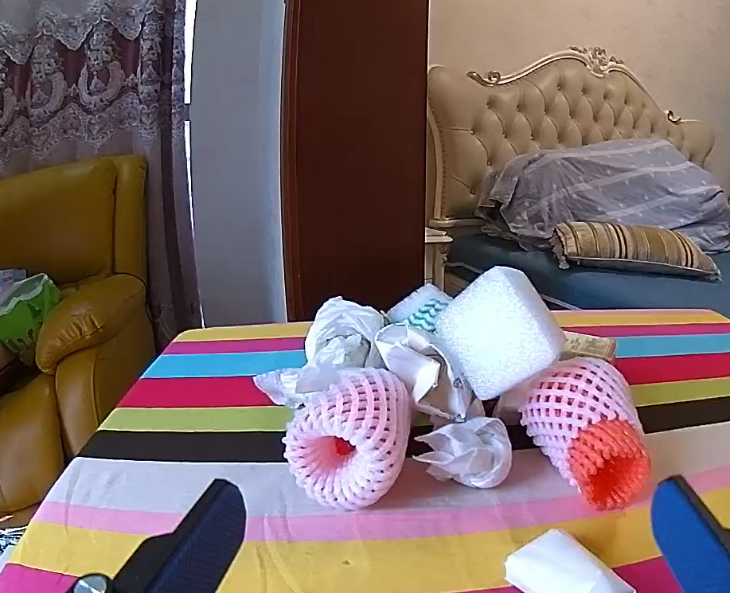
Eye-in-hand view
- Where in the image do you see the yellow armchair, and how far from the camera (in inches)?
- (100, 316), 39.8 in
- Say which is nearer to the lens: the point at (328, 115) or the point at (473, 188).
- The closer one is the point at (328, 115).
- Give a pixel on a bed, and its distance along the optical axis in inches.
- (729, 292), 46.2 in
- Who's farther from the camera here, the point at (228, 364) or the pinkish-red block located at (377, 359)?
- I can't find the pinkish-red block in this picture.
- How far is the point at (582, 261) from me, looking through this camera? Use inches.
- The point at (582, 261) sits about 55.7 in away.
- folded white paper wad visible?
- Yes.
